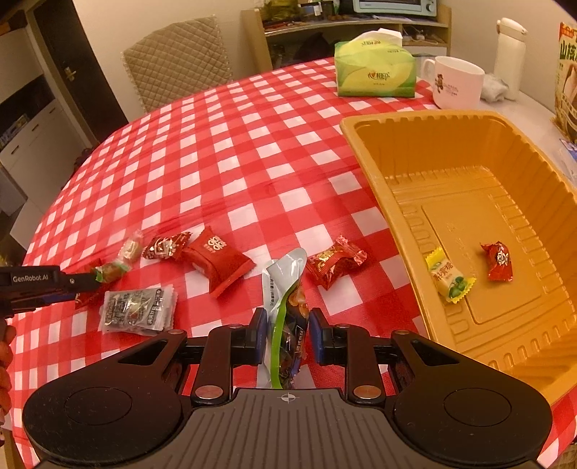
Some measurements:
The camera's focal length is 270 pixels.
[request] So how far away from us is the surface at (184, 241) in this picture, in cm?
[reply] 25.0cm
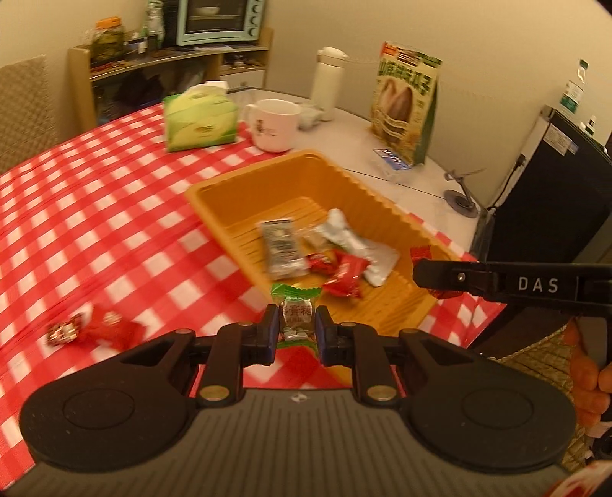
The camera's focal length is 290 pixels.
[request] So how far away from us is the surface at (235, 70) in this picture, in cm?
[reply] 115.4cm
